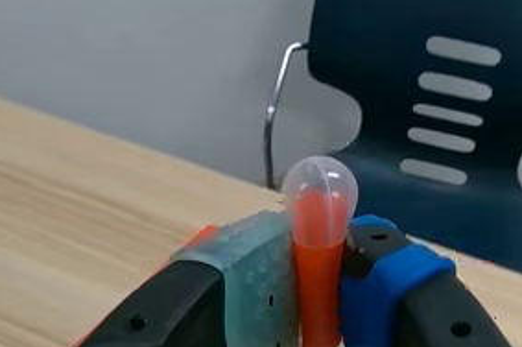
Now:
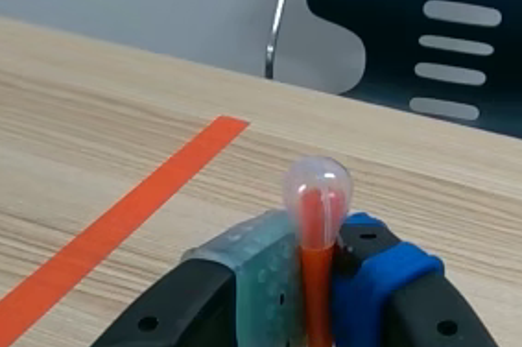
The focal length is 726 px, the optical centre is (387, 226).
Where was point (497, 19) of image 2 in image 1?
[487, 94]
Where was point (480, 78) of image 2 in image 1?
[469, 145]
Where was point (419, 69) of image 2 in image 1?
[412, 133]
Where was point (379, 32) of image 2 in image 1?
[375, 97]
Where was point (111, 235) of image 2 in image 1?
out of view
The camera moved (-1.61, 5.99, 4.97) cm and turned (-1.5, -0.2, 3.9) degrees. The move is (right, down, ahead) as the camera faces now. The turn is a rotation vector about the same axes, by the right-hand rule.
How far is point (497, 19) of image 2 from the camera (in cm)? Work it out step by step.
Same point in image 1: (487, 94)
Lens distortion: small
Corrected for the turn = (487, 94) rotated by (1.5, 0.2, -3.9) degrees = (480, 68)
Parallax in y = 68 - 19 = 49 px
Pixels from centre = 68 - 226 = -158 px
Depth = (focal length × move down - pixels from centre × move ahead) / parallax = (726 × 5.99 - (-158) × 4.97) / 49 = (4348.74 - (-785.26)) / 49 = 5134 / 49 = 104.8 cm
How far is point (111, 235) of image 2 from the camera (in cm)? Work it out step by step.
Same point in image 1: out of view, so can't triangulate
Depth by eye ≈ 32.8 cm
